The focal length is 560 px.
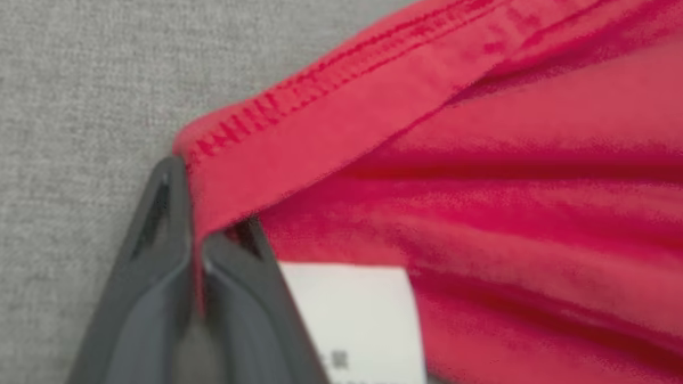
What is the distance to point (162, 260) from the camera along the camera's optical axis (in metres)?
0.08

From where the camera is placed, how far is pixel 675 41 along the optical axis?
0.518ft

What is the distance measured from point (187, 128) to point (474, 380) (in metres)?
0.07

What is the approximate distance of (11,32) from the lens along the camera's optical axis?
0.11 meters

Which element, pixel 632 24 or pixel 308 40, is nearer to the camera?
pixel 308 40

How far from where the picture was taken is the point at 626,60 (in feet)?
0.48

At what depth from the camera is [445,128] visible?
0.12 metres

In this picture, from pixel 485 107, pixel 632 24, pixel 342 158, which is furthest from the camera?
pixel 632 24

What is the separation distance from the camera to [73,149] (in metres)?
0.10

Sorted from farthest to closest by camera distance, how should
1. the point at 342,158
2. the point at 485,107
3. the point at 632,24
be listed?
the point at 632,24
the point at 485,107
the point at 342,158

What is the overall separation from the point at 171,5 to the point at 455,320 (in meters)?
0.09

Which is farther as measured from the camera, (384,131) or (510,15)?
(510,15)

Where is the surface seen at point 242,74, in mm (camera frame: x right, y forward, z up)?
(-22, 122, 26)

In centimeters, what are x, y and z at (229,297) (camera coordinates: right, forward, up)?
(-1.5, 7.5, -1.4)

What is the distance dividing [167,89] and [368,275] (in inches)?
2.16

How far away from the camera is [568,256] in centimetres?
11.5

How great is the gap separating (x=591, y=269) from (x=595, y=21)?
0.07m

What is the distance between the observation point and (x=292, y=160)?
0.343 ft

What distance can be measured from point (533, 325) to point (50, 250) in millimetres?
86

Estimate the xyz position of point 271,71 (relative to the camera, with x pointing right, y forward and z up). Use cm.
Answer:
(-1.5, 12.6, 2.7)

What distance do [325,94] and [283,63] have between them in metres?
0.02

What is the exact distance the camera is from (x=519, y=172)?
12.6 centimetres
